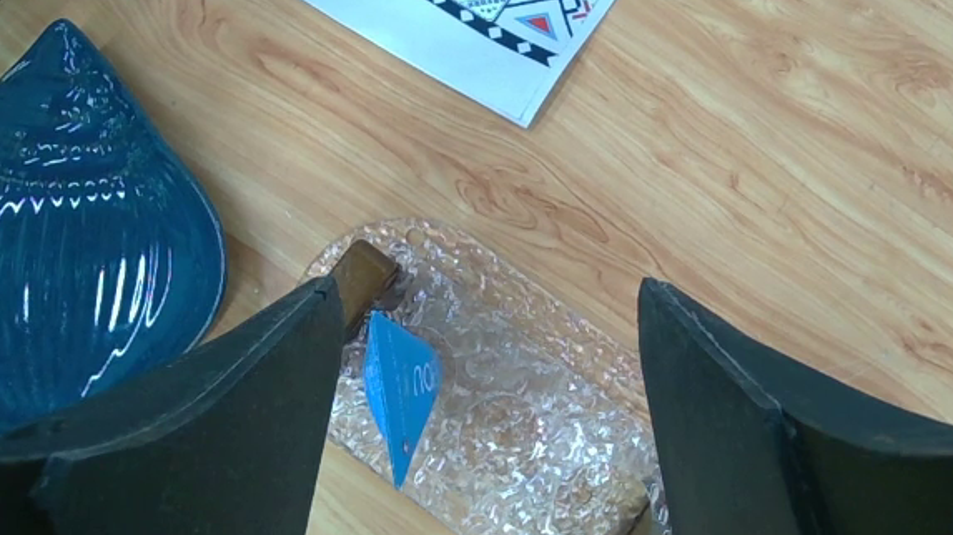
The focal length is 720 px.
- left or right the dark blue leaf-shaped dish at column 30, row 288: Left
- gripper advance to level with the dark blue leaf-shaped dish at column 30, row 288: 9.7 cm
